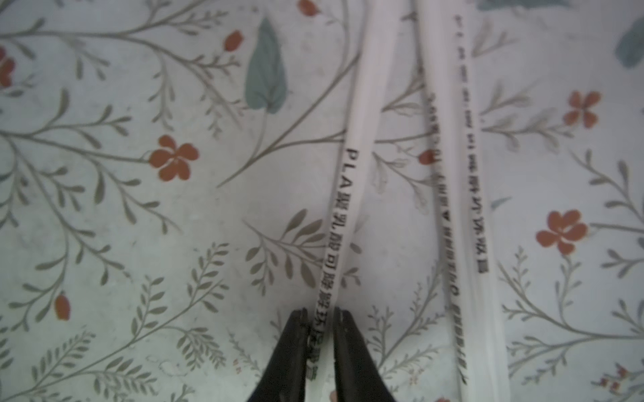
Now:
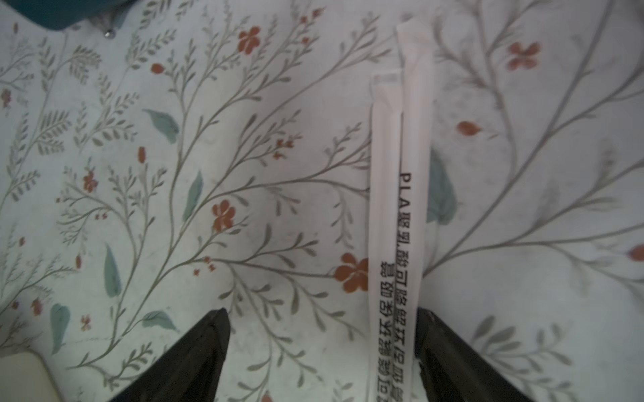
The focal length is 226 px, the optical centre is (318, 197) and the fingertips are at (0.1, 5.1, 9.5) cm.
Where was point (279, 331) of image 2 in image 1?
[78, 224]
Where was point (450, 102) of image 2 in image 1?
out of view
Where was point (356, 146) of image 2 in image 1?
[185, 3]
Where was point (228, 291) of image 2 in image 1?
[7, 173]
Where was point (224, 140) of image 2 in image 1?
out of view
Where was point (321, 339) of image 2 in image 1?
[130, 232]
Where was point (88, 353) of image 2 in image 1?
out of view
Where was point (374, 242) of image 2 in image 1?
[197, 125]
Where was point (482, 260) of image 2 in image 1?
[303, 154]
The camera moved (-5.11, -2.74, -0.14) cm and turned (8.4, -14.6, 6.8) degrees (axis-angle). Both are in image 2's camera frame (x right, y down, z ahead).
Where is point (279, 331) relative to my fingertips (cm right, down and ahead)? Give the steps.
Match in image 1: (78, 224)
Lens distortion: small
With the camera's turn undone = (78, 224) rotated by (-8.4, 14.6, -6.8) degrees = (176, 271)
Parallax in x = 176 - 279 = -103 px
Pixels from centre = 176 - 318 = -142 px
Depth = (focal length * move right - pixels from centre * move ahead) / parallax = (226 * (-5.11) - (-142) * (-0.14)) / (-103) = (-1154.86 - 19.88) / (-103) = -1174.74 / (-103) = 11.4 cm
Right of the camera ~ -2.0 cm
Down from the camera ~ 6.3 cm
From the fingertips = (right, down, depth) - fingertips = (-2.0, 6.3, 11.4) - (0.1, 5.1, 9.5) = (-2.1, 1.2, 1.9) cm
Would the fingertips close on that exact spot? no
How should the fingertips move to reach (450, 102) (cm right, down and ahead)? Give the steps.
Match in image 1: out of view, so can't triangulate
Depth ~ 9.7 cm
Right of the camera ~ 5.7 cm
Down from the camera ~ -3.8 cm
From the fingertips = (right, down, depth) - fingertips = (5.7, -3.8, 9.7) - (0.1, 5.1, 9.5) = (5.6, -8.9, 0.2) cm
Would the fingertips close on that exact spot? no
